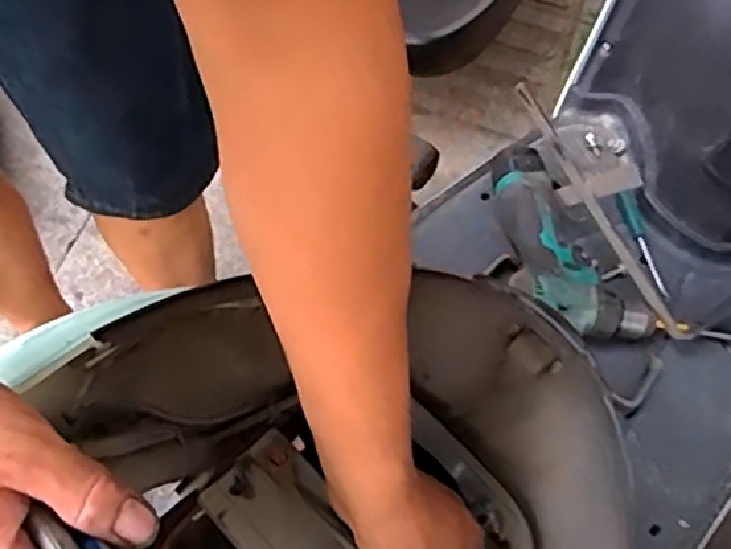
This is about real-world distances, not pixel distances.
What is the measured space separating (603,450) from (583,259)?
0.33 meters

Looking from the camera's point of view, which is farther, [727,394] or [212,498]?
[727,394]

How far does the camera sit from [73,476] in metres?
0.29

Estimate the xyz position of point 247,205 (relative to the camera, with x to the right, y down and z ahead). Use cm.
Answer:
(-5.2, -3.0, 33.8)

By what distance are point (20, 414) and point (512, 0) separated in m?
1.00

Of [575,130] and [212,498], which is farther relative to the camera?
[575,130]

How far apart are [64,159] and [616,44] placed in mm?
584

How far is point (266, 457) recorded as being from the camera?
0.55 m

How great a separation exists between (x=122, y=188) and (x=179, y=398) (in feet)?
0.68

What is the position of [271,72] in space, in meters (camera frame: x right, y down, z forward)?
(-0.034, -0.073, 0.277)

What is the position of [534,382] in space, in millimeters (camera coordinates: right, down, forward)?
(110, 71, 516)

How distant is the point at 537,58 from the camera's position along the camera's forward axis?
1.27 metres

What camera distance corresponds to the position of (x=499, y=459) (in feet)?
1.83

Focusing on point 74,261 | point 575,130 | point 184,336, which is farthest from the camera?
point 74,261

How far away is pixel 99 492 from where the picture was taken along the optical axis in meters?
0.29

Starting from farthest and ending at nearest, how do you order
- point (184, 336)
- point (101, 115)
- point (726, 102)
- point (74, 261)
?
1. point (74, 261)
2. point (726, 102)
3. point (101, 115)
4. point (184, 336)

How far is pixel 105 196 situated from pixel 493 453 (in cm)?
40.6

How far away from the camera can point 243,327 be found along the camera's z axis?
1.723ft

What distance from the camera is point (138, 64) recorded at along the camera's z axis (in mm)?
580

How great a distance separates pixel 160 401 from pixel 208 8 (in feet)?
1.23

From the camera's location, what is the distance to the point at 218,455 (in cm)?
60.9

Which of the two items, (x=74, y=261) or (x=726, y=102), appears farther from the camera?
(x=74, y=261)

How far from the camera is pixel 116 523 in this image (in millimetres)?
300
